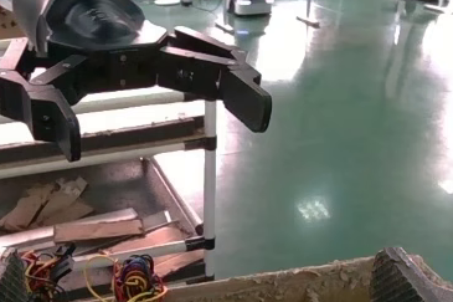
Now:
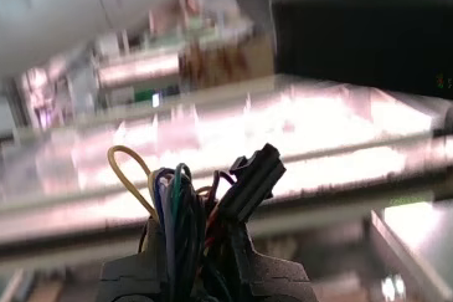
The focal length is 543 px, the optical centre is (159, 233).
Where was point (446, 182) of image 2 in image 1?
[193, 135]
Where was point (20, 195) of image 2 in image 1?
out of view
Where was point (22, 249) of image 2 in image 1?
out of view
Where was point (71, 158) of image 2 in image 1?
out of view
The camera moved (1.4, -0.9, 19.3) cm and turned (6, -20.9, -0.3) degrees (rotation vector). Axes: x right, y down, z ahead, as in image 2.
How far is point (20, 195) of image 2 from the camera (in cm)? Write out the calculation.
Match in image 1: out of view, so can't triangulate
Depth by eye ~ 124.9 cm
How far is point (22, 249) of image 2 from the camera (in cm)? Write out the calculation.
Match in image 1: out of view, so can't triangulate
Depth by eye ~ 100.1 cm
